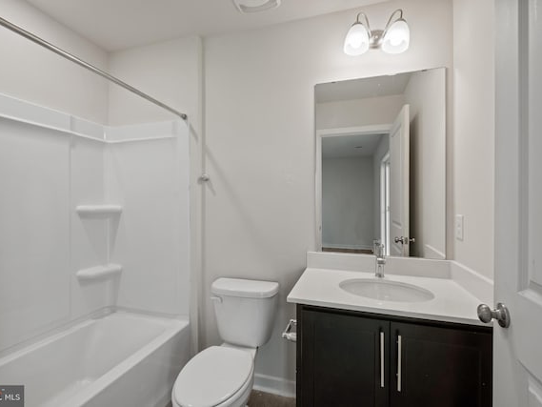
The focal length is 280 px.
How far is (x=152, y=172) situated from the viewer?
2.05 metres

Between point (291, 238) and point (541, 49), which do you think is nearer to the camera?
point (541, 49)

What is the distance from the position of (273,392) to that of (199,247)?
3.52 feet

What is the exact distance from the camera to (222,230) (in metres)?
1.94

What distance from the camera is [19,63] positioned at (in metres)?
1.58

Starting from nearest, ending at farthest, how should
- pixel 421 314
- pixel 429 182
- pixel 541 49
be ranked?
pixel 541 49 → pixel 421 314 → pixel 429 182

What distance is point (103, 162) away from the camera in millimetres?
2129

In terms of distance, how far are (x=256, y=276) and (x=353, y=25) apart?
1.63 m

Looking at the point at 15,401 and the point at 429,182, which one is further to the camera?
the point at 429,182

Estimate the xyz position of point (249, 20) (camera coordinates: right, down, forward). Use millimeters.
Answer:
(-144, -1188, 1802)

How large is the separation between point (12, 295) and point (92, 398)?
0.81 m

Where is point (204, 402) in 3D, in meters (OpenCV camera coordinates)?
(-0.28, 0.85, 1.17)

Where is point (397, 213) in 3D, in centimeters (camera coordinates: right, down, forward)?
(75, 6, 166)

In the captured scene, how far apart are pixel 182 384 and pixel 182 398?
9 centimetres

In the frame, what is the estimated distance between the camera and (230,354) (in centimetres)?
152

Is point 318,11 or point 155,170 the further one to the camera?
point 155,170

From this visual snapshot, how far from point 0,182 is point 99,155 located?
692 millimetres

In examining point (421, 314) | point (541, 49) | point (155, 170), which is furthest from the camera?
point (155, 170)

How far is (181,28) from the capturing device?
1870 millimetres

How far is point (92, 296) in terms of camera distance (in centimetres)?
199

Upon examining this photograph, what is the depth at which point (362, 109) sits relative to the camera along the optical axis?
1709 millimetres

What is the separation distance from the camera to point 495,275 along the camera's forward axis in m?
0.84

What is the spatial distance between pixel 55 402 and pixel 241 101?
2.12m
